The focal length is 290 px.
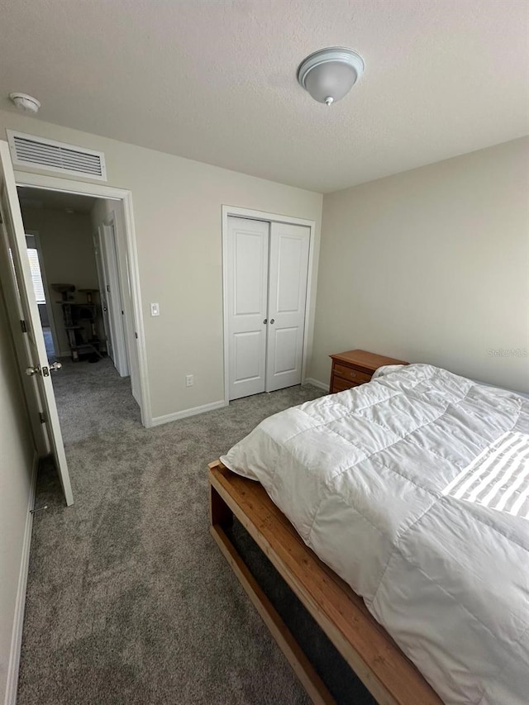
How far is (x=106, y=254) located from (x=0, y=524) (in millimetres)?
3424

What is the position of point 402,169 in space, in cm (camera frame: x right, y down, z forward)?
(120, -159, 248)

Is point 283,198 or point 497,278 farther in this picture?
point 283,198

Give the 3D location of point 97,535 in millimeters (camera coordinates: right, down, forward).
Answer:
(-939, 1029, 1599)

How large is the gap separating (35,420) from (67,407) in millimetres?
938

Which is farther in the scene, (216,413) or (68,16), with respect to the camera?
(216,413)

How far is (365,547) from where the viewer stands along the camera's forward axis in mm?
907

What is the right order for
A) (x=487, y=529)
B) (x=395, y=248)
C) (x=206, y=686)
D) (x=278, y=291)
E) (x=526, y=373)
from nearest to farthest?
(x=487, y=529), (x=206, y=686), (x=526, y=373), (x=395, y=248), (x=278, y=291)

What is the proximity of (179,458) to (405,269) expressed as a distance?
2.58 meters

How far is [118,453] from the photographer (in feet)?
7.61

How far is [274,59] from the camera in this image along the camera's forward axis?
127 centimetres

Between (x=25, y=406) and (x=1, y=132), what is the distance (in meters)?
1.79

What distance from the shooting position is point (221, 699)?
1.00m

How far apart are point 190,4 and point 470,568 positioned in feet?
6.55

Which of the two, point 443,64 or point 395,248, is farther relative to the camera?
point 395,248

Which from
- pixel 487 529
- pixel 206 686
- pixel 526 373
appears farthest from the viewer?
pixel 526 373

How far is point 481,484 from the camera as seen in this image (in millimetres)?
1007

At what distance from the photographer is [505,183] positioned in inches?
78.1

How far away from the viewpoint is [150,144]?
2.13m

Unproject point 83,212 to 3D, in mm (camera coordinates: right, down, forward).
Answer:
(-3008, -2316, 4727)

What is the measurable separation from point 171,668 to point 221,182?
3.15 meters

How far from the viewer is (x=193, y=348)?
9.32 feet

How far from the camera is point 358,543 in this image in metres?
0.93
